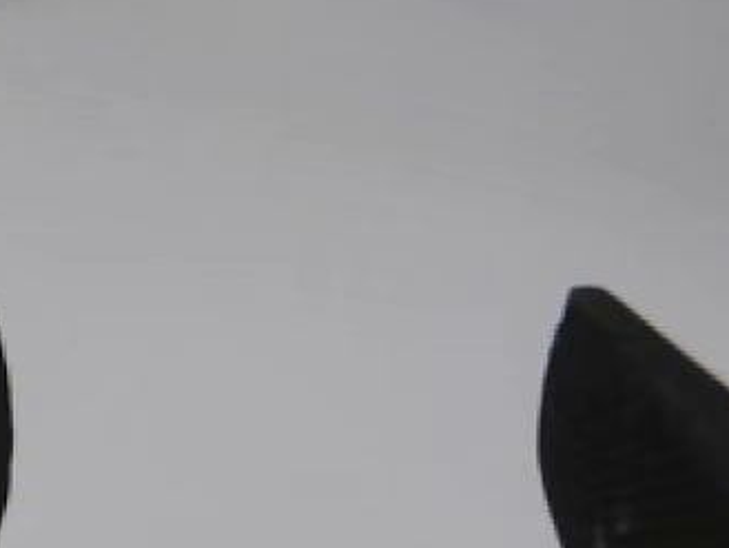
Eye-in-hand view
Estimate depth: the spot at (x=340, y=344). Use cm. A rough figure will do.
36 cm
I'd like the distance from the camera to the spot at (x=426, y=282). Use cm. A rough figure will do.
37 cm
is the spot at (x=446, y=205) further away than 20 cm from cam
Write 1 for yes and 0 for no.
1
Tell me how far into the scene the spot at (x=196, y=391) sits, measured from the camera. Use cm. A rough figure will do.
34 cm
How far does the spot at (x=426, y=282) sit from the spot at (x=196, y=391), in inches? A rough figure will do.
3 in
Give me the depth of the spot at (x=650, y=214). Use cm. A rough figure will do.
41 cm
